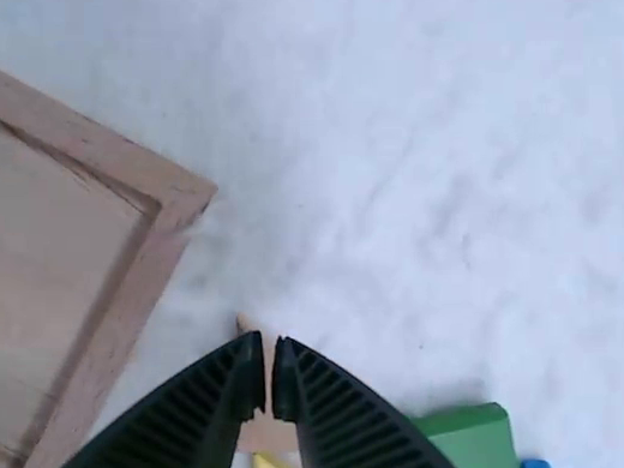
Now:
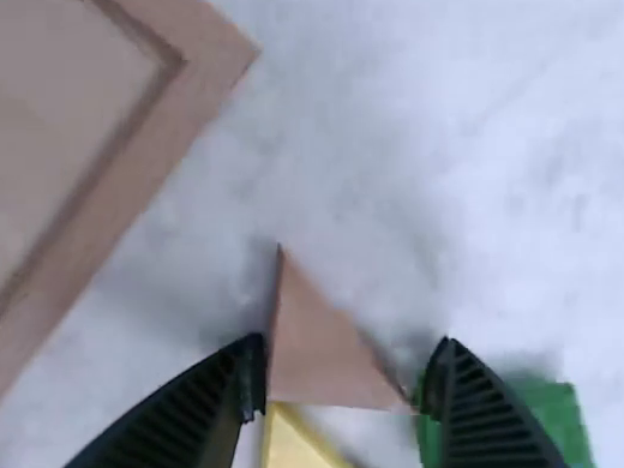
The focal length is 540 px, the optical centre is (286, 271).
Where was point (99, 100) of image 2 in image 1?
[100, 246]
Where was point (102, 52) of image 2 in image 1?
[98, 210]
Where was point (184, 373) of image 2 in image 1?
on the gripper
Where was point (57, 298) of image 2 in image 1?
[85, 409]
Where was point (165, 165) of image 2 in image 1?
[157, 285]
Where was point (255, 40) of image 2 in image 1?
[212, 180]
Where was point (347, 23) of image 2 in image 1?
[279, 155]
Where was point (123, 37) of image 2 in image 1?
[112, 197]
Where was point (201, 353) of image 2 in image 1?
hidden
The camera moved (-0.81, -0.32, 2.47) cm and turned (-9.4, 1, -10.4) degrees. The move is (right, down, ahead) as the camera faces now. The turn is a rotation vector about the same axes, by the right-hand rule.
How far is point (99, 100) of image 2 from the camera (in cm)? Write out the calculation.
Same point in image 1: (100, 246)
Lens distortion: small
Without the rotation = (100, 246) rotated by (9.4, -1, 10.4) degrees = (100, 120)
Parallax in y = 120 - 100 = 20 px
Pixels from centre = 120 - 271 = -151 px
Depth = (focal length * move down - pixels from centre * move ahead) / parallax = (540 * (-0.32) - (-151) * 2.47) / 20 = (-172.8 - (-372.97)) / 20 = 200.17 / 20 = 10.0 cm
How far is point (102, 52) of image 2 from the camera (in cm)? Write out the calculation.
Same point in image 1: (98, 210)
Lens distortion: small
Without the rotation = (98, 210) rotated by (9.4, -1, 10.4) degrees = (103, 82)
Parallax in y = 82 - 52 = 30 px
Pixels from centre = 82 - 271 = -189 px
Depth = (focal length * move down - pixels from centre * move ahead) / parallax = (540 * (-0.32) - (-189) * 2.47) / 30 = (-172.8 - (-466.83)) / 30 = 294.03 / 30 = 9.8 cm
